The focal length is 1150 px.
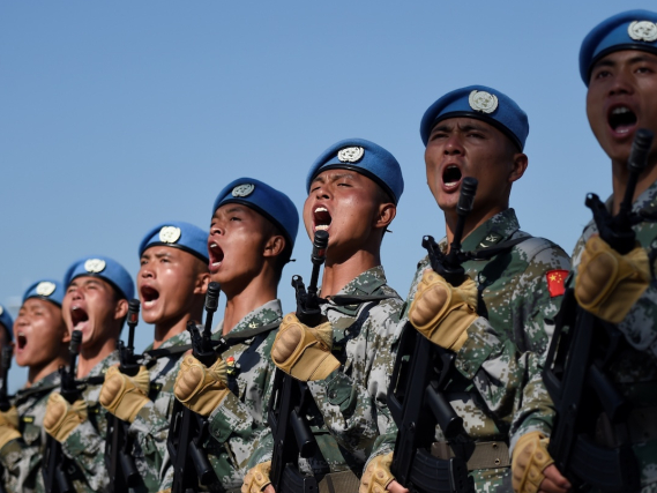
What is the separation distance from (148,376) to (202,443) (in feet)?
4.70

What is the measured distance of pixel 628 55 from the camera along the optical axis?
5364 millimetres

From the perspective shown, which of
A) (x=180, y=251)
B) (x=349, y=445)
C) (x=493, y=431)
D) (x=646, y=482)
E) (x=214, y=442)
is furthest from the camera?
(x=180, y=251)

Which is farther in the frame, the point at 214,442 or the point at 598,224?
the point at 214,442

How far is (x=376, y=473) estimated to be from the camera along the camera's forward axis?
6007 millimetres

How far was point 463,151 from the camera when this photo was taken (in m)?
6.52

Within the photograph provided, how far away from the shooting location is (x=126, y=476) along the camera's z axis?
31.2ft

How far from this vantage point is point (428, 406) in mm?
5764

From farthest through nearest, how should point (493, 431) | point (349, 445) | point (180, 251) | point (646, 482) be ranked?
point (180, 251)
point (349, 445)
point (493, 431)
point (646, 482)

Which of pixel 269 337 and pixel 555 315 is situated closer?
pixel 555 315

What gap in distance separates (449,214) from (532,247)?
27.9 inches

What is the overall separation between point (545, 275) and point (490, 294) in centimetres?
30

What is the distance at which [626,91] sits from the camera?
529 centimetres

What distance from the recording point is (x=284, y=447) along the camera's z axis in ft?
24.0

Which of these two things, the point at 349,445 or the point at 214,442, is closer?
the point at 349,445

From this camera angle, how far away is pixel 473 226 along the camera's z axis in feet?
21.4

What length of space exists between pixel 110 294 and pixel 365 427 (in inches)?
215

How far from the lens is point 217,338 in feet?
29.4

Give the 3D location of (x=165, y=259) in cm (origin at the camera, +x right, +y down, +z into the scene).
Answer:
(-147, 11, 1041)

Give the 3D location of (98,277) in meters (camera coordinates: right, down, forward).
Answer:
(-2.35, 0.32, 11.83)

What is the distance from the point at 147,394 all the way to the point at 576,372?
219 inches

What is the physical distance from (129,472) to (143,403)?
576mm

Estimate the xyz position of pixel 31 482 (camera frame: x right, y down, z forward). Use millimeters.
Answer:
(-3043, 2416, 11865)
